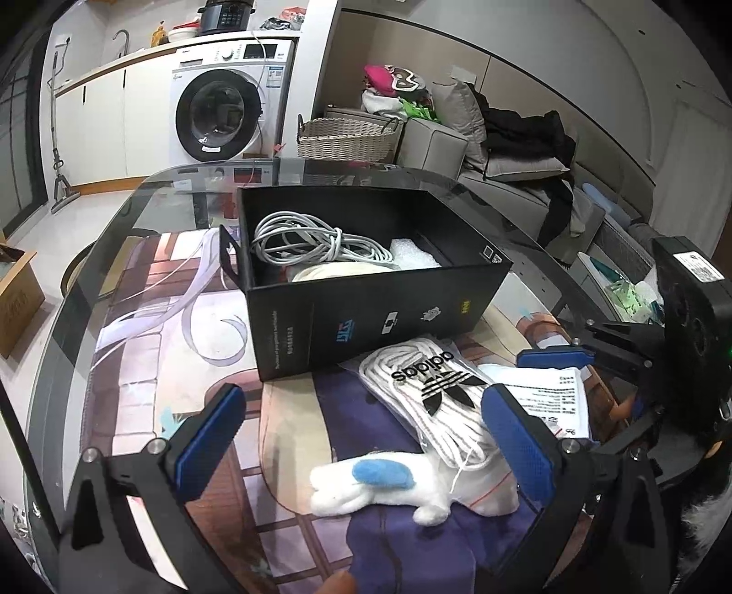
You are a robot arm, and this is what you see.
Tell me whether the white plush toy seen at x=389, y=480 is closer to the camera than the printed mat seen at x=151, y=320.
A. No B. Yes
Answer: B
